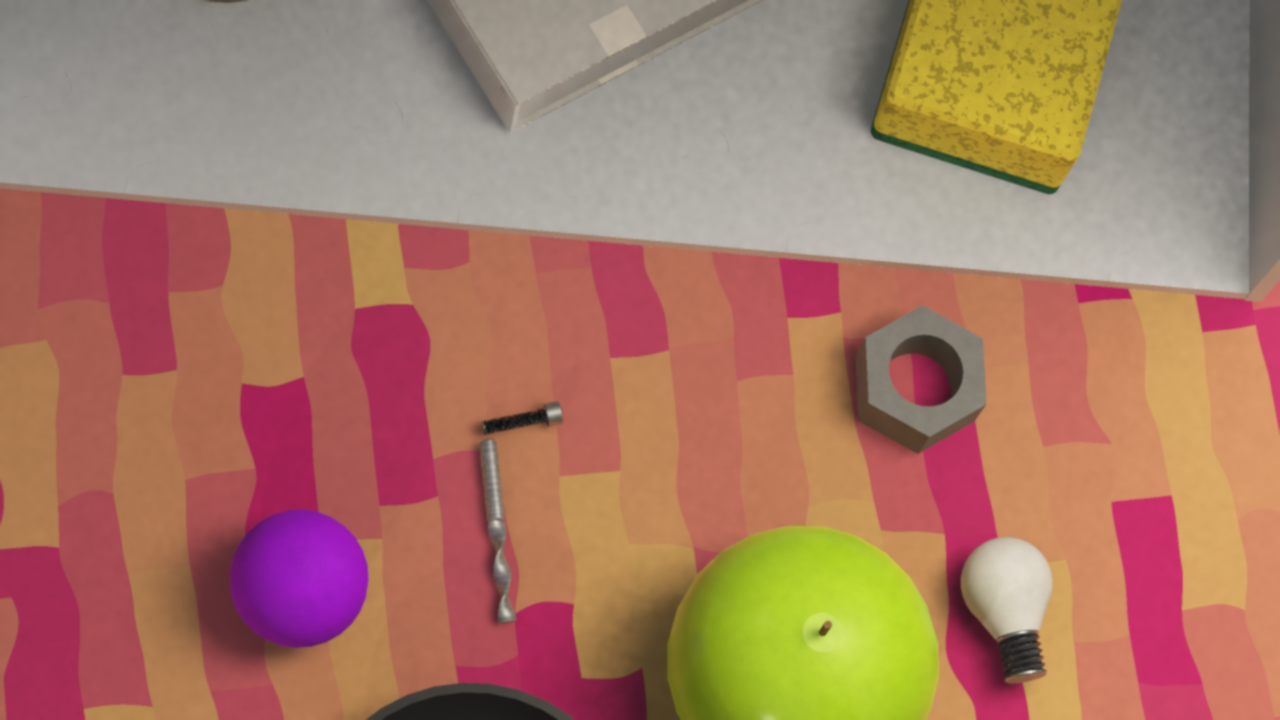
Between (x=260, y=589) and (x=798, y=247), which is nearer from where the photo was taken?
(x=260, y=589)

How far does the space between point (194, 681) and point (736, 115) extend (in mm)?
259

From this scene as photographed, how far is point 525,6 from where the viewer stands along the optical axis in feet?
3.761

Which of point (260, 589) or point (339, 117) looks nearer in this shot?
point (260, 589)

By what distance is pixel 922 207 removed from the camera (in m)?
1.168

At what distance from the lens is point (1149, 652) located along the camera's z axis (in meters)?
1.136

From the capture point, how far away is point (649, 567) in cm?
112.6

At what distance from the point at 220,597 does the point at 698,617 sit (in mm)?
156

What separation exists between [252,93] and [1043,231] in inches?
10.43

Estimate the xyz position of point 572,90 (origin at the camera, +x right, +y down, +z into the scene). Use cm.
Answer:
(-2.2, -8.9, 116.3)

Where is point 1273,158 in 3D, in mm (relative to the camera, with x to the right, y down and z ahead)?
(207, -66, 1155)

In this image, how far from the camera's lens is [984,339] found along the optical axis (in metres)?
1.162

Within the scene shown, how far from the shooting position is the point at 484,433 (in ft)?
3.703

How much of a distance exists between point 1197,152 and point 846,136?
119 millimetres

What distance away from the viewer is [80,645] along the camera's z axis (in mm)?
1098

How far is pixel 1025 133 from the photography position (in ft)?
3.746

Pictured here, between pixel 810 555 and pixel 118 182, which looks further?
pixel 118 182
